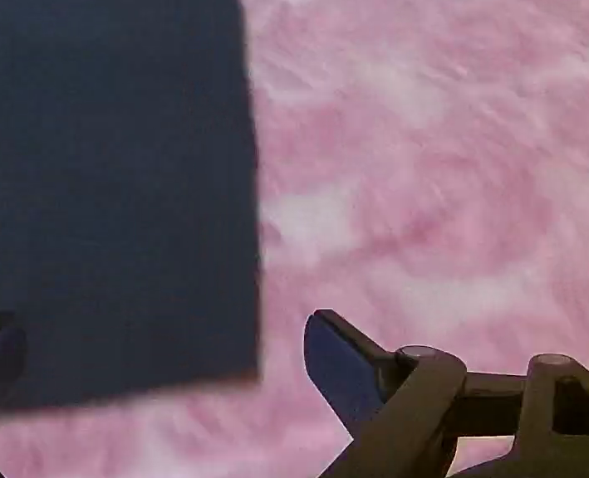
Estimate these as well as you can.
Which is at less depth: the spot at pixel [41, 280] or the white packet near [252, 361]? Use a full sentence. I can't answer that: there isn't a white packet in the photo.
the spot at pixel [241, 224] or the spot at pixel [395, 12] nearer to camera
Use a full sentence. Looking at the spot at pixel [241, 224] and the spot at pixel [395, 12], the camera sits closer to the spot at pixel [241, 224].
The pink bedspread near [453, 138] is how far from the camera? Use a full sentence. The camera sees the pink bedspread near [453, 138] at a depth of 0.424m.
